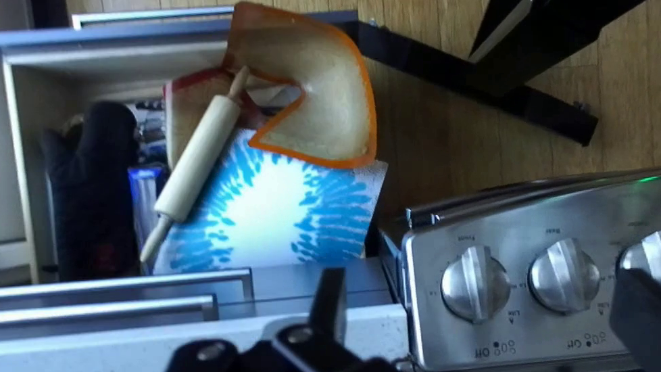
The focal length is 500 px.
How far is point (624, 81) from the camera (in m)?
1.304
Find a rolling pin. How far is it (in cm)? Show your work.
Position in the image: (197, 157)
Edges: (143, 262), (247, 67)
Apparent size = √((247 - 143)² + (262 - 67)²) = 221 px
True size ≈ 45.4 cm
Distance from the camera = focal length · true size / apparent size = 500 · 45.4 / 221 = 102.7 cm
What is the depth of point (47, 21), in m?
1.260
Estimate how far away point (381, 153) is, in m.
1.305
